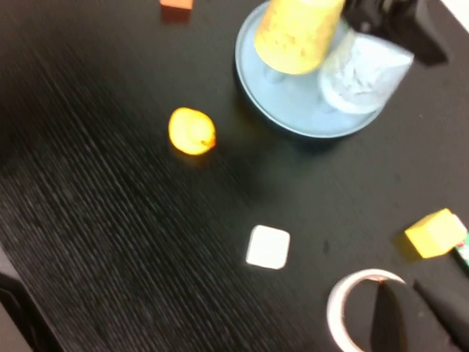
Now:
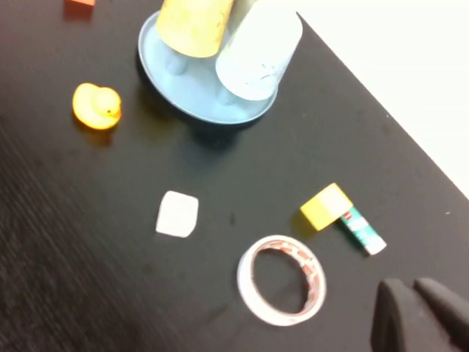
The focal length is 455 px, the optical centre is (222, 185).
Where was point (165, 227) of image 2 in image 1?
[254, 259]
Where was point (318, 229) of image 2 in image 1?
[424, 256]
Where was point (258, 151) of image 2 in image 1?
[361, 166]
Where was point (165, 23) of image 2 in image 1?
[261, 38]
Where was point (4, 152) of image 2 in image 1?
[107, 184]
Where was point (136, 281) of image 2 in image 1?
[225, 314]
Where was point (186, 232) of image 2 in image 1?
[277, 264]
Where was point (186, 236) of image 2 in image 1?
[276, 268]
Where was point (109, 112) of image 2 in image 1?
[203, 142]
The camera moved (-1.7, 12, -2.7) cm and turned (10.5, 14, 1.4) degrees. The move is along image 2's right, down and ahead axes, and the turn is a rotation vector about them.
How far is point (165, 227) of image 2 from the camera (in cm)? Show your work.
Same point in image 1: (254, 259)
Lens distortion: small
Without the rotation = (254, 259) rotated by (-10.5, -14, -1.4) degrees = (143, 351)
Parallax in y = 351 - 227 = 124 px
Pixels from centre = 351 - 185 = 166 px
Depth = (focal length * move down - pixels from centre * move ahead) / parallax = (455 * 12 - 166 * (-2.7)) / 124 = (5460 - (-448.2)) / 124 = 5908.2 / 124 = 47.6 cm
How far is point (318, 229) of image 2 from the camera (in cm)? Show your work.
Same point in image 1: (424, 256)
Lens distortion: small
Without the rotation = (424, 256) rotated by (-10.5, -14, -1.4) degrees = (310, 333)
Parallax in y = 333 - 229 = 104 px
Pixels from centre = 333 - 185 = 148 px
Depth = (focal length * move down - pixels from centre * move ahead) / parallax = (455 * 12 - 148 * (-2.7)) / 104 = (5460 - (-399.6)) / 104 = 5859.6 / 104 = 56.3 cm
